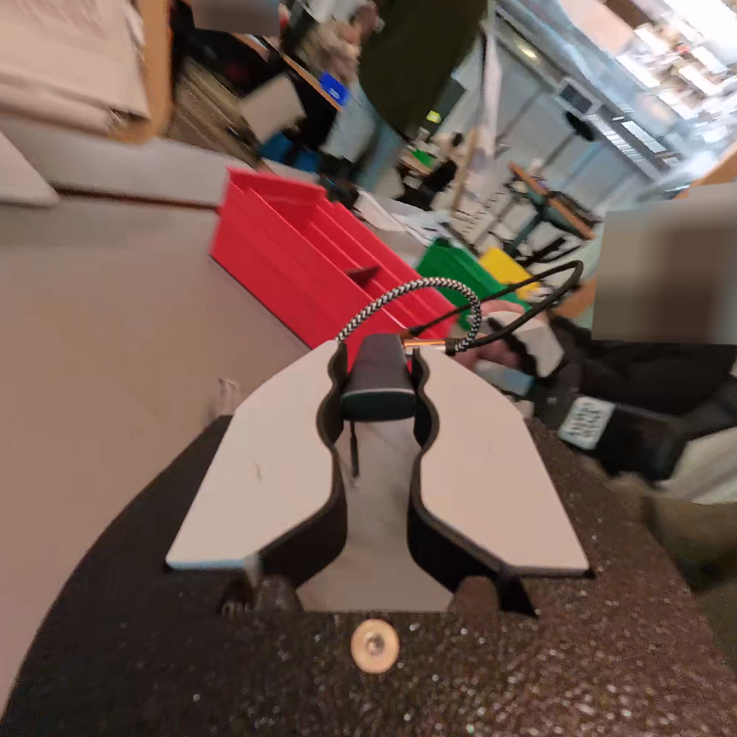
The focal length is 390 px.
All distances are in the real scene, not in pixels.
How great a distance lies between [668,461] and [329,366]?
26.2cm

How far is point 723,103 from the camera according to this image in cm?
372.1

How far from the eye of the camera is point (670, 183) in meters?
4.861

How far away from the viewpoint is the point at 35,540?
0.634ft

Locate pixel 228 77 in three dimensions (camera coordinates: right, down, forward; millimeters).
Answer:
(-1662, -3473, 4805)

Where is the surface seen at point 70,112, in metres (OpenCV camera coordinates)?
(-0.217, -0.186, 0.295)

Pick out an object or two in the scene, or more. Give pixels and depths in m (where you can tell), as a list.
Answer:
- yellow bin (505, 264): 1.577 m
- green bin (450, 264): 0.823 m
- red bin (296, 259): 0.419 m
- braided cable (405, 290)
- dark grey hub (378, 386): 0.109 m
- gold connector (420, 345)

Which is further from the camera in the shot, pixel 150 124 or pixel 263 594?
pixel 150 124

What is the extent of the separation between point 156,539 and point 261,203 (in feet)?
1.329

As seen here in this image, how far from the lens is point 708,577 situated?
362 millimetres

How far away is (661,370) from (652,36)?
5210 mm

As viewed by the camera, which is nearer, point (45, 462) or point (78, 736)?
point (78, 736)

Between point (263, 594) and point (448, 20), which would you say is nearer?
point (263, 594)

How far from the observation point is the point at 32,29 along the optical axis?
272 millimetres

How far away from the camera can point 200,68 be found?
437.5cm

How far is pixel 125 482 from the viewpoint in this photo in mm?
237

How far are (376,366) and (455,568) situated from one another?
0.222 ft

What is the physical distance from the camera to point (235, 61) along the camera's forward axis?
184.11 inches
